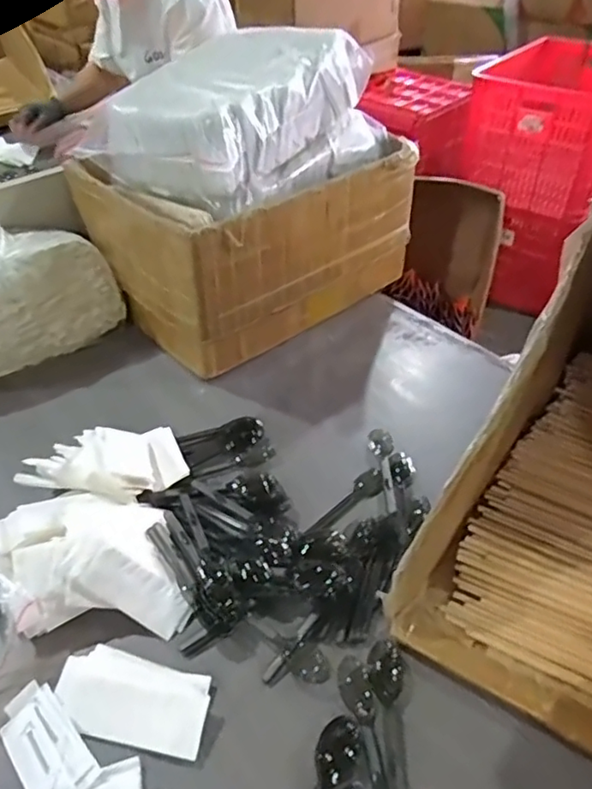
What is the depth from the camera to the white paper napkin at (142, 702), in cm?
47.9
